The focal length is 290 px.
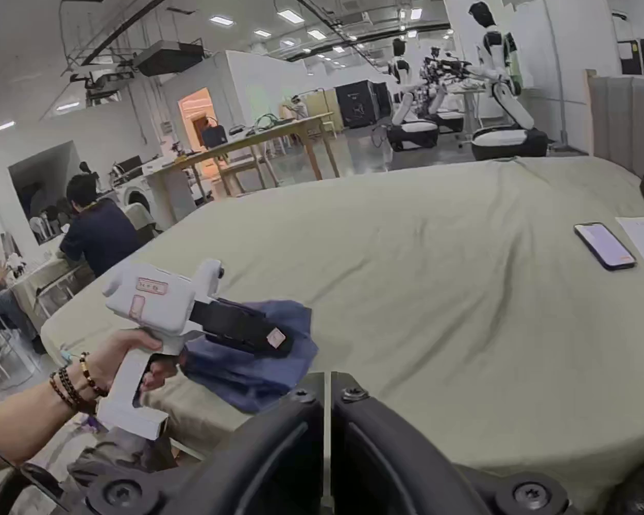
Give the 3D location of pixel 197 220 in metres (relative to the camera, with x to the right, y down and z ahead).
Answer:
(-0.611, -0.178, 1.339)

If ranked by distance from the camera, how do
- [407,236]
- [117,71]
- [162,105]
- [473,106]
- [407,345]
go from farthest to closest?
[162,105] → [117,71] → [473,106] → [407,236] → [407,345]

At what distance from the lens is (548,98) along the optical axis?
237.6 cm

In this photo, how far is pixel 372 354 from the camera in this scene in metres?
0.377

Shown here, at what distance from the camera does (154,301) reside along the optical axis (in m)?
0.288

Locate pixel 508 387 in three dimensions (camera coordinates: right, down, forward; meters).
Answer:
(0.211, 0.150, 0.268)

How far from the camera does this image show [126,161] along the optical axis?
6.178 metres

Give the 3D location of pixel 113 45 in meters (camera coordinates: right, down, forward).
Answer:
(-5.224, -5.223, 4.710)

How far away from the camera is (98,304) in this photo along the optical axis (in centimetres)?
76.0

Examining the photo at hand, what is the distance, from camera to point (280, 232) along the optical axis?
872 mm

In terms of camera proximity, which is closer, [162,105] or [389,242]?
[389,242]

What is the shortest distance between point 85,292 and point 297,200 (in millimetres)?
941

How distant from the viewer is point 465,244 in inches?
21.55

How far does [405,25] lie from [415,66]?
4585mm

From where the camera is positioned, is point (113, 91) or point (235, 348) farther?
point (113, 91)

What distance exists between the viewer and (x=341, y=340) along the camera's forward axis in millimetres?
414

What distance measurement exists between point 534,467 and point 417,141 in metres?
3.935

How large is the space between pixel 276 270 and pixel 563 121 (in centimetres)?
353.5

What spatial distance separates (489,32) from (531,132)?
925mm

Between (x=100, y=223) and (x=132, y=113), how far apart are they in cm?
747.5

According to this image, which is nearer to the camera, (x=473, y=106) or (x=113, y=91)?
(x=473, y=106)

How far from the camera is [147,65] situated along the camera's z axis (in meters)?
5.061

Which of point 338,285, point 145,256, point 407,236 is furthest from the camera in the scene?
point 145,256
